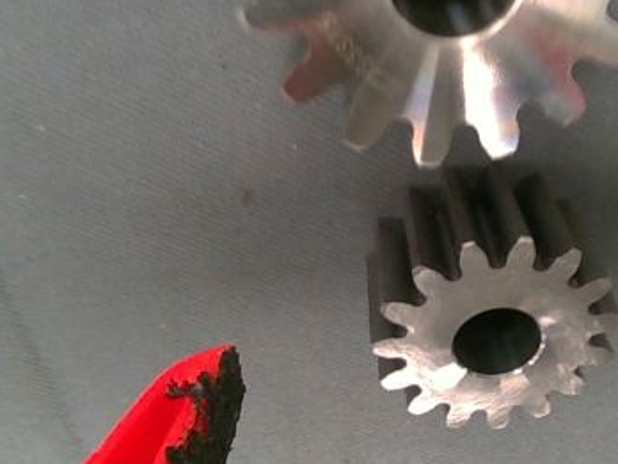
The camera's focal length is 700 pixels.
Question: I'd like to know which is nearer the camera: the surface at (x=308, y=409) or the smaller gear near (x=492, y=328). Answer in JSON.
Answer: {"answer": "smaller gear near (x=492, y=328)"}

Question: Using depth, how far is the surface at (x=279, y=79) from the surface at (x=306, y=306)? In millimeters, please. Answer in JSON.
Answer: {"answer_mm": 49}

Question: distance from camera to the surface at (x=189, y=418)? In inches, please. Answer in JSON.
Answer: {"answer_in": 3.3}

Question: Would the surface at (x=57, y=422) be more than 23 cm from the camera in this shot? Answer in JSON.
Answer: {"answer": false}

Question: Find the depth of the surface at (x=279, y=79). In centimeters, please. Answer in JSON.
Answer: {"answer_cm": 11.9}

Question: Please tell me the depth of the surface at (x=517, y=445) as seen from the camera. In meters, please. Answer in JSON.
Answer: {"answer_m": 0.169}

